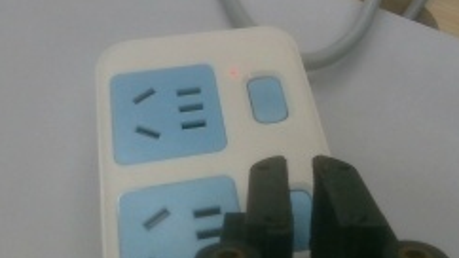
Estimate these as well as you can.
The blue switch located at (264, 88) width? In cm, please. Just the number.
1.2

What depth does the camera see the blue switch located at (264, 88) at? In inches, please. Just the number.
5.5

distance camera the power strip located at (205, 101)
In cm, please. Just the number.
13.5

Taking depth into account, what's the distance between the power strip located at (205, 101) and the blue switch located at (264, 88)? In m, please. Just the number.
0.020

